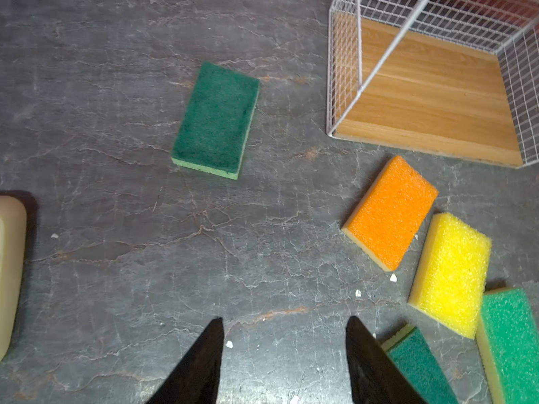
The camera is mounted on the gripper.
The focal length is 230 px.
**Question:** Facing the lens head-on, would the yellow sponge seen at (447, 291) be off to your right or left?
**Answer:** left

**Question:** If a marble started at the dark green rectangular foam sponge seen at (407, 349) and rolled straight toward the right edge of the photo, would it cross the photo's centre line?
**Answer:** no

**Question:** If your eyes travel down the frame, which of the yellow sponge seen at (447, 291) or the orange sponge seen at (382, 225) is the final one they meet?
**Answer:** the yellow sponge

